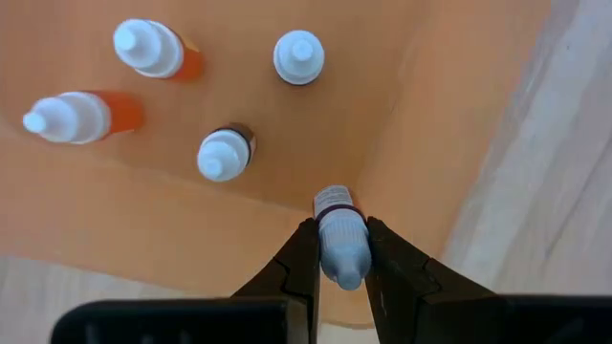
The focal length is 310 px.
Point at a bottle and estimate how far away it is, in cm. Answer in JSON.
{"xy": [75, 118], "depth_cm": 10.1}
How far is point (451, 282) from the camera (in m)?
0.062
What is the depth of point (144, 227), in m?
0.151
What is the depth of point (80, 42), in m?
0.128
